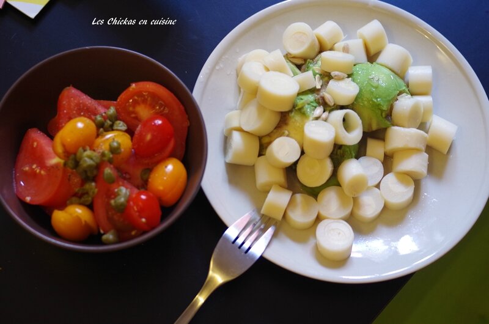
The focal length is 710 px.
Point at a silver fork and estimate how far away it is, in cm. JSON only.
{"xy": [233, 256], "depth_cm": 52.6}
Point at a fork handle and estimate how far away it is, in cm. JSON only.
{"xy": [199, 298], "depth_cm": 51.5}
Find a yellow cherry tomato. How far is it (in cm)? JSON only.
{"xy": [168, 181], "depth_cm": 47.2}
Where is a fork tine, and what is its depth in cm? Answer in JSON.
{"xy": [255, 233], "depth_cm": 53.0}
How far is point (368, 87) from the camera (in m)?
0.560
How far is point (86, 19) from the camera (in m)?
0.610
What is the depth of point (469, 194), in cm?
55.2
